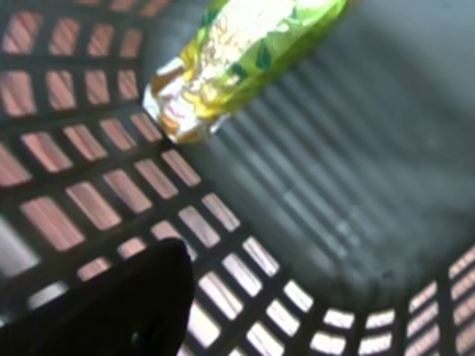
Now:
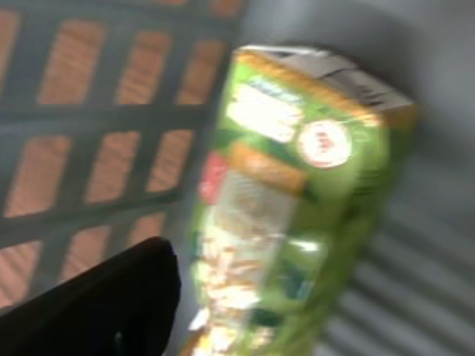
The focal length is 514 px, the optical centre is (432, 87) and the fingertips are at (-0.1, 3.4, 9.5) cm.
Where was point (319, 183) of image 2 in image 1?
[300, 12]
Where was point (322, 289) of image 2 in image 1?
[274, 69]
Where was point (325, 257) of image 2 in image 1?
[284, 52]
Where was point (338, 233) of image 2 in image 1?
[296, 43]
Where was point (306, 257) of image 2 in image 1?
[276, 47]
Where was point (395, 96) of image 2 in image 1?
out of view
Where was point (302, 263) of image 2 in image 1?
[272, 50]
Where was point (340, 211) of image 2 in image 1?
[303, 32]
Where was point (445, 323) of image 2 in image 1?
[324, 120]
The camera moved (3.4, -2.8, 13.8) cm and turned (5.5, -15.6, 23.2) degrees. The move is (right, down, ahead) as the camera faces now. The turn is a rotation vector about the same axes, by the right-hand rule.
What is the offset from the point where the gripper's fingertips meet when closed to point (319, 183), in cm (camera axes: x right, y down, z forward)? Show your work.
Match in image 1: (300, 12)
Lens distortion: small
Without the rotation = (300, 12) rotated by (-5.5, 15.6, -23.2) degrees = (431, 91)
Disparity in x = 431 - 319 = 112 px
Pixels from centre = 431 - 432 = -1 px
Depth = (focal length · move right - pixels from centre · move ahead) / disparity = (514 · 3.4 - (-1) · 13.8) / 112 = (1747.6 - (-13.8)) / 112 = 1761.4 / 112 = 15.7 cm
Right of the camera = (x - centre x) · depth / focal length = (319 - 432) · 15.7 / 514 = -3.5 cm
Down from the camera = (y - centre y) · depth / focal length = (183 - 87) · 15.7 / 514 = 2.9 cm
Offset = (right, down, depth) - fingertips = (-3.5, 2.9, 15.7) - (-0.1, 3.4, 9.5) = (-3.4, -0.5, 6.2) cm
Between the fingers? no
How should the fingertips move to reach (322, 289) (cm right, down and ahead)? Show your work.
Match in image 1: (274, 69)
Lens distortion: small
Without the rotation = (274, 69) rotated by (-5.5, 15.6, -23.2) degrees = (430, 151)
Disparity in y = 151 - 289 = -138 px
Pixels from centre = 151 - 87 = 64 px
Depth = (focal length · move down - pixels from centre · move ahead) / disparity = (514 · (-2.8) - 64 · 13.8) / (-138) = (-1439.2 - 883.2) / (-138) = -2322.4 / (-138) = 16.8 cm
Right of the camera = (x - centre x) · depth / focal length = (322 - 432) · 16.8 / 514 = -3.6 cm
Down from the camera = (y - centre y) · depth / focal length = (289 - 87) · 16.8 / 514 = 6.6 cm
Offset = (right, down, depth) - fingertips = (-3.6, 6.6, 16.8) - (-0.1, 3.4, 9.5) = (-3.5, 3.2, 7.3) cm
Between the fingers? no
